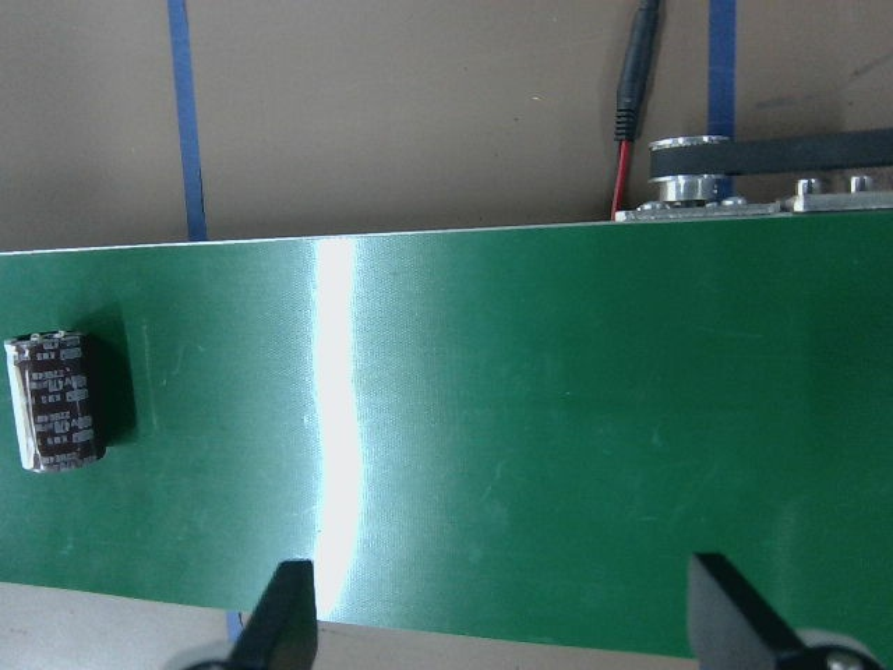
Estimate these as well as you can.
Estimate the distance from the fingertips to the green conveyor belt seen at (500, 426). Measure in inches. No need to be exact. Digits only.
3

